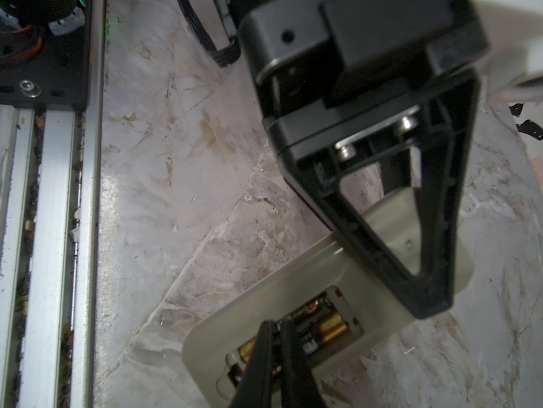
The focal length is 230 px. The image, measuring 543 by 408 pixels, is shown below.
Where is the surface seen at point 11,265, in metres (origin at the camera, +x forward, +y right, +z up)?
(0.183, -0.200, -0.044)

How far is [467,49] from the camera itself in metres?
0.062

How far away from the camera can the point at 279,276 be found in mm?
99

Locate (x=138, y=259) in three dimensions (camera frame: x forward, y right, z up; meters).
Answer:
(0.208, -0.118, -0.046)

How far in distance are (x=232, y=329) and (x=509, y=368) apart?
0.421 meters

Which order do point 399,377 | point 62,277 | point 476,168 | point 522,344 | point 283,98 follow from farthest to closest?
point 476,168 > point 522,344 > point 399,377 > point 62,277 > point 283,98

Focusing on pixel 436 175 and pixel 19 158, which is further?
pixel 19 158

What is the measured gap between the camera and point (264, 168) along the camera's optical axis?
0.264 metres

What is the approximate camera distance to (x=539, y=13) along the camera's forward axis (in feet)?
0.253

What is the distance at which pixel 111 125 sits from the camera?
22.9 centimetres

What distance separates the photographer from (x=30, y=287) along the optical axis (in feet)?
0.602

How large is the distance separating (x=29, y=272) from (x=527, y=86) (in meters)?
0.335

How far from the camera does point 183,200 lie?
0.231 m

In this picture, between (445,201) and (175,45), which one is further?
(175,45)

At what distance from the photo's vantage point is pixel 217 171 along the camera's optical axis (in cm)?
24.7

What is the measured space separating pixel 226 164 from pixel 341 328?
0.197 meters

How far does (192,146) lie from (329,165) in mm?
205
